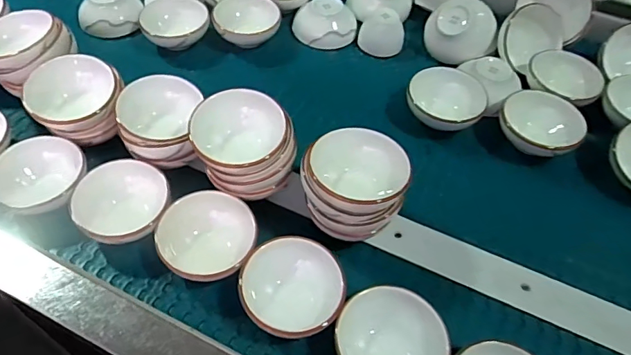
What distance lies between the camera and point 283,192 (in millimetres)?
622

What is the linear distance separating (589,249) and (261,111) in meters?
0.60

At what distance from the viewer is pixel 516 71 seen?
766 mm

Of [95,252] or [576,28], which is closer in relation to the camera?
[95,252]

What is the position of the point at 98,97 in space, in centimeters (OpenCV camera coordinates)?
(-28.7, -10.5, 62.6)

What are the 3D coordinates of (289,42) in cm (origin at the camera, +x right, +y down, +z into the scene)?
(-4.6, -22.9, 81.7)

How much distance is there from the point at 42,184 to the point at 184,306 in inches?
9.40

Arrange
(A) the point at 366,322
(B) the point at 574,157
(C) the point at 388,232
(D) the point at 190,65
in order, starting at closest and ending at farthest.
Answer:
1. (A) the point at 366,322
2. (C) the point at 388,232
3. (B) the point at 574,157
4. (D) the point at 190,65

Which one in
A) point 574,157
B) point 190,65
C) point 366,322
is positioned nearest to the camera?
point 366,322

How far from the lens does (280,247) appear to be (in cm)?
53.6

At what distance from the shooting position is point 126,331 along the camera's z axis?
466 millimetres

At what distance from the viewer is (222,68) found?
2.552 ft

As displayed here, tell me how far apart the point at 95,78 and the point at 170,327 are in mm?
343

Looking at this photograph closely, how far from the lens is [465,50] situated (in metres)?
0.77

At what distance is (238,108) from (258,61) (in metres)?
0.26

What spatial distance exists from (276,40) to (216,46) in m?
0.10

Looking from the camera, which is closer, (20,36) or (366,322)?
(366,322)

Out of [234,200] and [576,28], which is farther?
[576,28]

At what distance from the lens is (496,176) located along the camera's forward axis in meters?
0.77

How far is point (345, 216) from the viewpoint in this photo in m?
0.52

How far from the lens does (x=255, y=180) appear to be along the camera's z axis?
1.791 ft

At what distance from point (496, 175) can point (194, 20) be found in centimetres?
54.0

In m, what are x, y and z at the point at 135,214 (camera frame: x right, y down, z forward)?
(-0.220, 0.045, 0.579)
